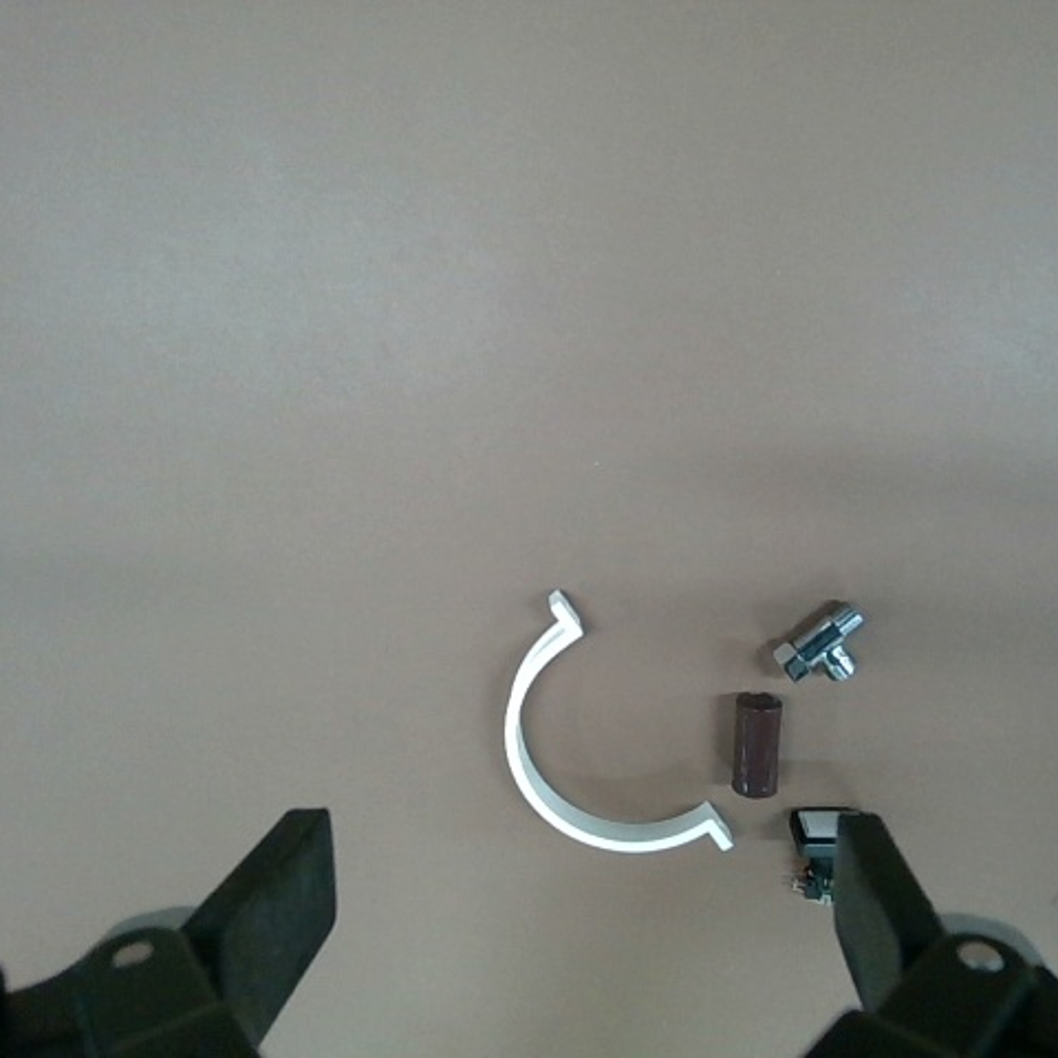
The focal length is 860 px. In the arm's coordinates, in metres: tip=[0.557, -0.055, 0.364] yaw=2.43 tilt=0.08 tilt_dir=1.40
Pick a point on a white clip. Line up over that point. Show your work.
White clip: pixel (627, 836)
Where the gripper would land: (595, 545)
Gap right in the image ≈ 0.016 m
Gap up in the image ≈ -0.191 m
Image right, in the arm's axes = (cos(yaw), sin(yaw)) = (cos(2.43), sin(2.43)) = (-0.757, 0.653)
Image up, in the arm's axes = (-sin(yaw), cos(yaw)) = (-0.653, -0.757)
Move = gap right * image right + gap up * image up = 0.016 * (-0.757, 0.653) + (-0.191) * (-0.653, -0.757) = (0.113, 0.155) m
Goal = tip + move = (0.557, -0.055) + (0.113, 0.155) = (0.670, 0.100) m
Distance to move = sqrt(0.113^2 + 0.155^2) = 0.192 m
Lined up already (within 0.02 m)? 0.192 >= 0.02, so no
